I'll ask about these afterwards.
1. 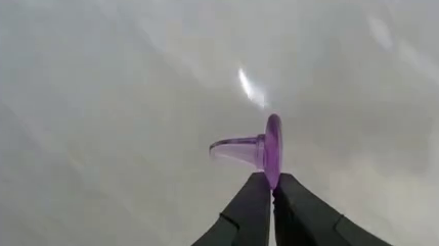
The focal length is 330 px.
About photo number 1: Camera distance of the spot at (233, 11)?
15.2 cm
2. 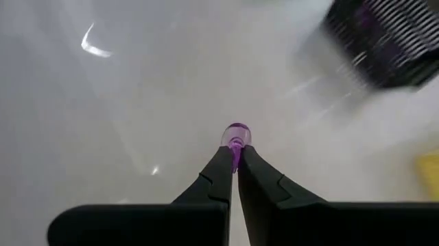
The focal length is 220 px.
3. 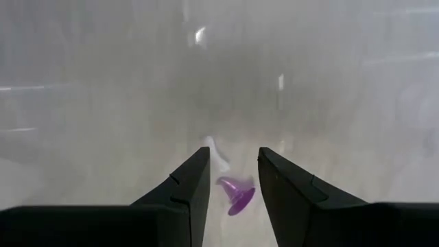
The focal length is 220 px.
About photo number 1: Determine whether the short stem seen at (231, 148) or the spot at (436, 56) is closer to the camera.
the spot at (436, 56)
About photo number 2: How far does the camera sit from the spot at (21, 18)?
25.7 cm
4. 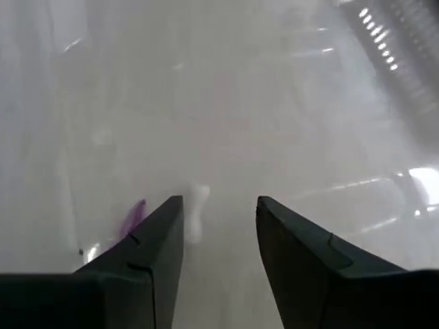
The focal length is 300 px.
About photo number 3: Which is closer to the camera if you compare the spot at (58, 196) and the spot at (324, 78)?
the spot at (324, 78)
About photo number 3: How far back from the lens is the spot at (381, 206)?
4.0 cm
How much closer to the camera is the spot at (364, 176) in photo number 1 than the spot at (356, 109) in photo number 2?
15.1 cm
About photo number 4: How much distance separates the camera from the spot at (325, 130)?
15.8 cm
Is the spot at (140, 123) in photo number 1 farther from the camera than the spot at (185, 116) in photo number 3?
yep
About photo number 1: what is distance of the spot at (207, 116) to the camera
16.4 cm
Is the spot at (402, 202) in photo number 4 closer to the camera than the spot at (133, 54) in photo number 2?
yep
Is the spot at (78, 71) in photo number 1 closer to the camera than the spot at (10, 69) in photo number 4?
nope
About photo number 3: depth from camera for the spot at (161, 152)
14.2 cm
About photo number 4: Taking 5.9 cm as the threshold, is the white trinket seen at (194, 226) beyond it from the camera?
yep
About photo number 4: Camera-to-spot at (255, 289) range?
12.2 cm
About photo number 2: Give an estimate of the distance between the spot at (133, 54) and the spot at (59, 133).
12.1 cm
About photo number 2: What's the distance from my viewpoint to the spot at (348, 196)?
27.2 cm
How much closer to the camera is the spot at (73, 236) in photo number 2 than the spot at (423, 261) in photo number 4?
11.1 cm
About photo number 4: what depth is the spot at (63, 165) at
12.0 cm
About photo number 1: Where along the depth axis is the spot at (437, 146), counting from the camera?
13.8 cm
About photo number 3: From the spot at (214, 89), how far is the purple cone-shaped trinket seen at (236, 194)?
7.0 cm
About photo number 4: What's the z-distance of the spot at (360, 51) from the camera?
18.4 cm
